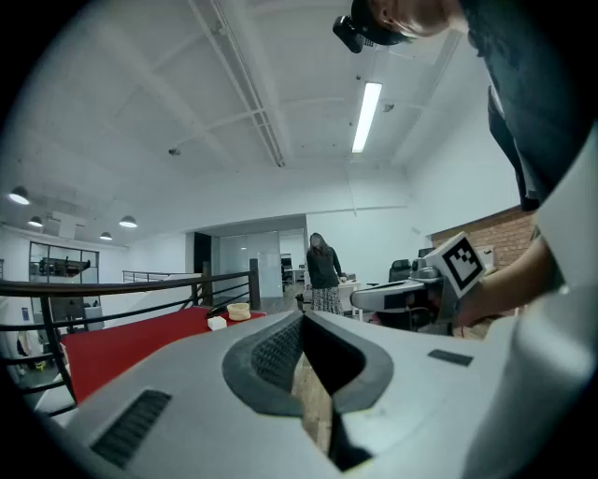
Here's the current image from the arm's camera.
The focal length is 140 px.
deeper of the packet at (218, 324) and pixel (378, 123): Pixel (378, 123).
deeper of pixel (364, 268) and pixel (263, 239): Pixel (263, 239).
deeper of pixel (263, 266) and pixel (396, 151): Pixel (263, 266).
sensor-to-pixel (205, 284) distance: 10.4 ft.
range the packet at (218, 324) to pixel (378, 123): 11.4 ft.
